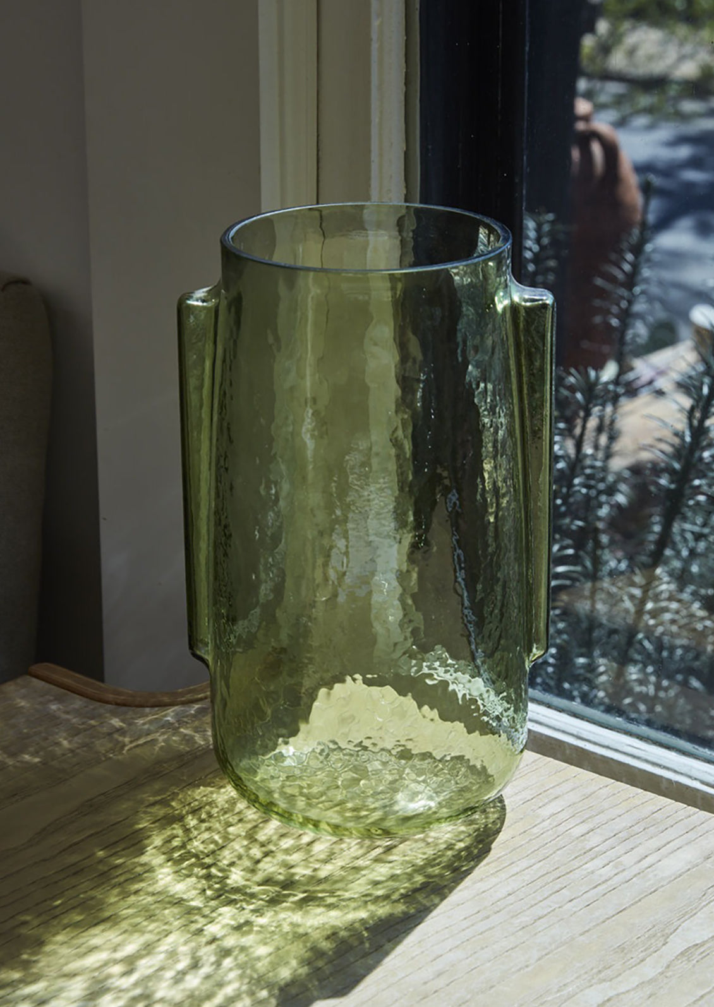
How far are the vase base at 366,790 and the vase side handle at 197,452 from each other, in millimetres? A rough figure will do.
approximately 197 millimetres
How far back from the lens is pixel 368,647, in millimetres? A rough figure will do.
approximately 920 millimetres
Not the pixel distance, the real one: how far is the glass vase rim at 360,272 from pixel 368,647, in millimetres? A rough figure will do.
approximately 190 millimetres
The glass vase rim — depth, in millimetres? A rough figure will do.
approximately 856 millimetres
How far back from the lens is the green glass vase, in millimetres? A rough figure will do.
approximately 892 millimetres
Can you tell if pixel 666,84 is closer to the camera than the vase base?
no
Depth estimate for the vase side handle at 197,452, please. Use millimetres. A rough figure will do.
approximately 968 millimetres
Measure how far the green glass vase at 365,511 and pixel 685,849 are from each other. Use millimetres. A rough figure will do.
approximately 237 millimetres
